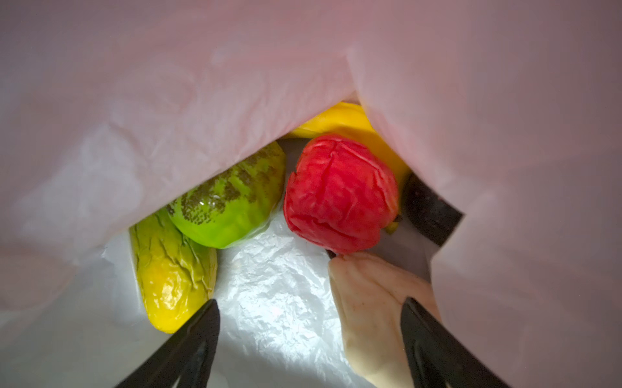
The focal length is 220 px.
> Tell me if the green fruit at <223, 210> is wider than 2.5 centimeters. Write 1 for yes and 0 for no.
1
